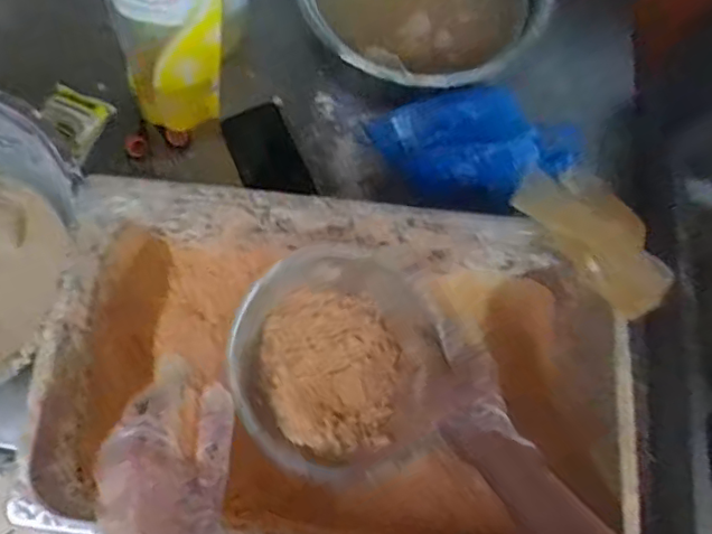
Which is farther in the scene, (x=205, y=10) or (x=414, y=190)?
(x=414, y=190)

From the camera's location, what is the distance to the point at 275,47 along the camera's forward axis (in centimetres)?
85.0

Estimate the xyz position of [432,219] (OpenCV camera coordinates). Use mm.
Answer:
(72, -46, 646)

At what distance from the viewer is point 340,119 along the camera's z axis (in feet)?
2.772

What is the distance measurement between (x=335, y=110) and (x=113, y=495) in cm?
54.4

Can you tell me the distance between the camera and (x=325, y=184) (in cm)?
82.9

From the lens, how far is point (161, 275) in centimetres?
71.9

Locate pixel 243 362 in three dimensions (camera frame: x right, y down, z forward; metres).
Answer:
(-0.103, 0.087, 0.586)

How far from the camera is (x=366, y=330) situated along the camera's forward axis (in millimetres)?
660

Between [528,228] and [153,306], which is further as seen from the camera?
[153,306]

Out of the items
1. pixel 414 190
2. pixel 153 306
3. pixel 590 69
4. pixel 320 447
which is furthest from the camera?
pixel 590 69

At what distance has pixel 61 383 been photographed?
570 mm

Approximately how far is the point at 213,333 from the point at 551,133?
435 millimetres

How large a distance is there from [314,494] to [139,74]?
521 millimetres

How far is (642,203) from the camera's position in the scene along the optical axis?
0.970m

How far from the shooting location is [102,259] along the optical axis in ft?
2.113

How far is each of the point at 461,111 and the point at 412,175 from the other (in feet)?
0.304

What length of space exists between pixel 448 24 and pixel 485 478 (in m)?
0.560

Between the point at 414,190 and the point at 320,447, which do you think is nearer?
the point at 320,447

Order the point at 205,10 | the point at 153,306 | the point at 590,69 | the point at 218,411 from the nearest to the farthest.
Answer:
the point at 218,411 < the point at 205,10 < the point at 153,306 < the point at 590,69

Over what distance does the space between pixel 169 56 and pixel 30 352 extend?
35.3 cm

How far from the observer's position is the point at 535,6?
81.3 centimetres

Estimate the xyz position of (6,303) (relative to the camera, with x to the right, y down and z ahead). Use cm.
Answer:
(-40.1, 4.3, 70.5)
